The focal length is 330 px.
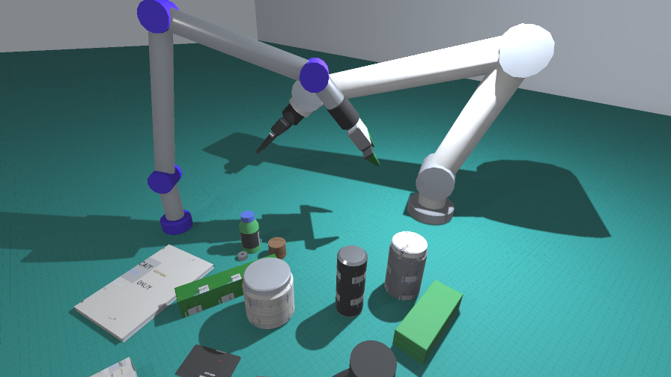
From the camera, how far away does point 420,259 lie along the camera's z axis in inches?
23.55

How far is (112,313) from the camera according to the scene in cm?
59.4

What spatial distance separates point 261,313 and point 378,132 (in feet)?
3.61

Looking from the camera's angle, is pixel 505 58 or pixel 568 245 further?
pixel 568 245

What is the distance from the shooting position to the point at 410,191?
1030 mm

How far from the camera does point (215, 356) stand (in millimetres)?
537

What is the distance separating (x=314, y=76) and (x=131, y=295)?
1.790ft

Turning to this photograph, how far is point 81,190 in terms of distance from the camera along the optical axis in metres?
0.99

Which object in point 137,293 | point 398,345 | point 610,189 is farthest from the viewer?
point 610,189

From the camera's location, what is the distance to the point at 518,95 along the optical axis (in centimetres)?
221.9

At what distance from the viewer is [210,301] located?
24.19 inches

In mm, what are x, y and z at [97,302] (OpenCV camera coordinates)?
(-447, 215, 614)

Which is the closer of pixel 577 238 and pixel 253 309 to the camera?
pixel 253 309

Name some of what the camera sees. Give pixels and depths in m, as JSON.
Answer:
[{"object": "can", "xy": [350, 280], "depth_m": 0.561}, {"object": "book", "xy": [142, 292], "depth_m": 0.638}, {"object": "cylinder", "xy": [277, 247], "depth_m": 0.726}, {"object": "box", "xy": [211, 290], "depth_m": 0.606}]

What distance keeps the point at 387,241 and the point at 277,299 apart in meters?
0.35

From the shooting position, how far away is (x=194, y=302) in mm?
597

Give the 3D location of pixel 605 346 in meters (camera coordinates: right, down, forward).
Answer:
(0.472, 0.277, 0.571)

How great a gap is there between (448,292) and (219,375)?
42.1 cm
